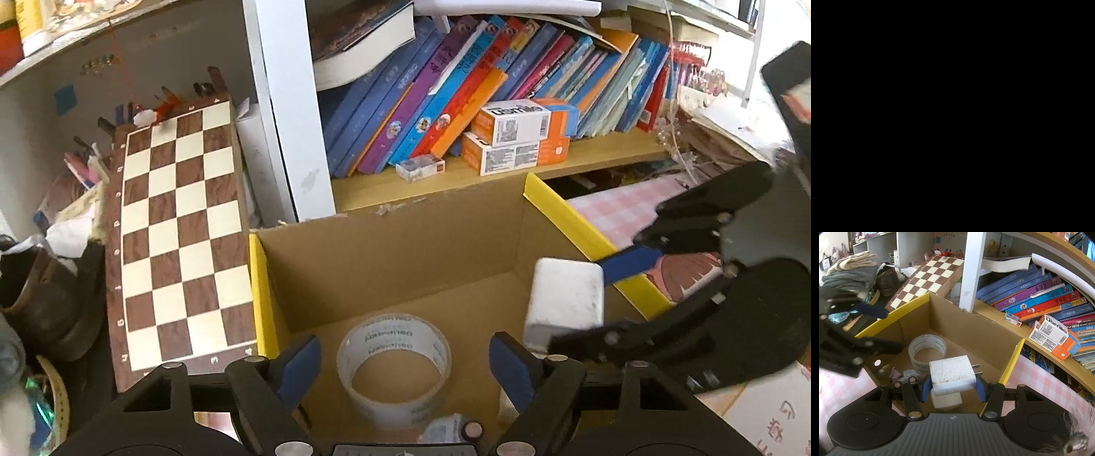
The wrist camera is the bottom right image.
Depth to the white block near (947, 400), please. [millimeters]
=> 215 mm
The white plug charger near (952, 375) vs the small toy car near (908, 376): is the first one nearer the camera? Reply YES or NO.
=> YES
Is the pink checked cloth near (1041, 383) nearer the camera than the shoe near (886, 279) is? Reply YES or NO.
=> YES
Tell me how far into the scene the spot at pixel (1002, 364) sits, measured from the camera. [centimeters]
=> 27.8 cm
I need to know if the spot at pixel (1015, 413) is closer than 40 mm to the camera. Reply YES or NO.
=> NO
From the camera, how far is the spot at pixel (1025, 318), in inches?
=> 13.0 in
